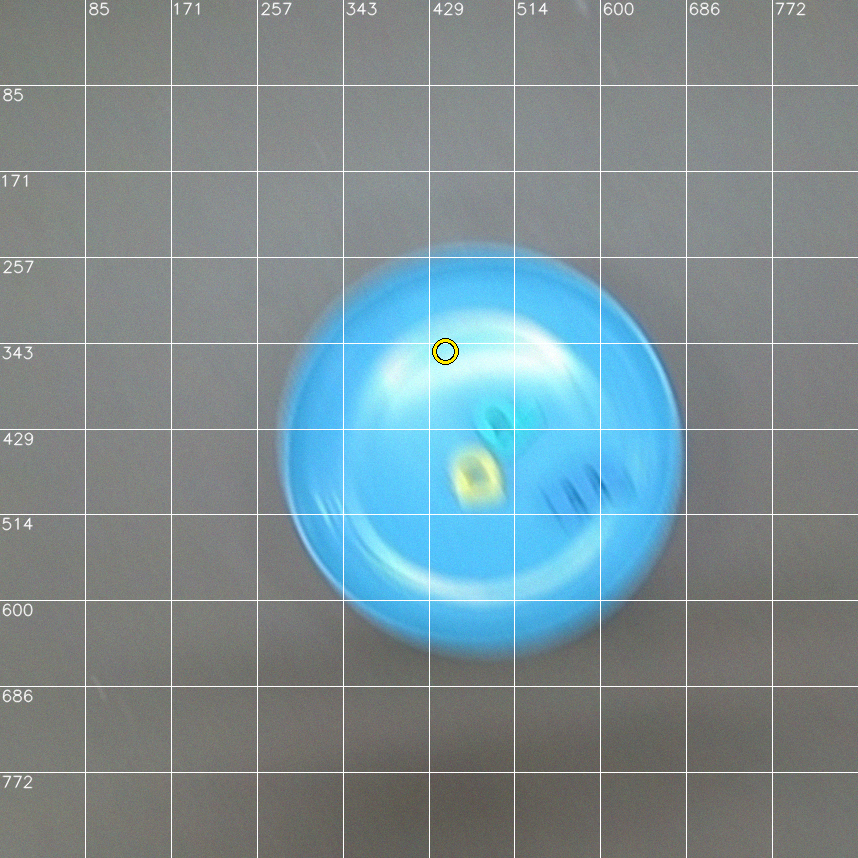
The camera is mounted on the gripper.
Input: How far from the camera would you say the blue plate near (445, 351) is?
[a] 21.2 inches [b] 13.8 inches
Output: a
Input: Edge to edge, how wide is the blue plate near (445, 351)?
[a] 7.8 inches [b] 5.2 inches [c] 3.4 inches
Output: a
